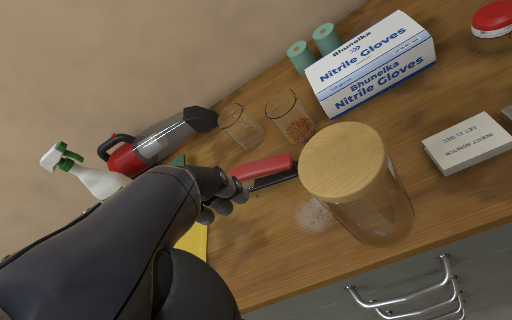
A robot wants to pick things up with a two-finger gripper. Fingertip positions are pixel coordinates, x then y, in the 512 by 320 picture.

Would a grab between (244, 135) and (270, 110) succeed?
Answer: No

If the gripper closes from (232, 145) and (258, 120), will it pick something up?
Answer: No

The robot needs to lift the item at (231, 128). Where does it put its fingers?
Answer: [[229, 141], [255, 114]]

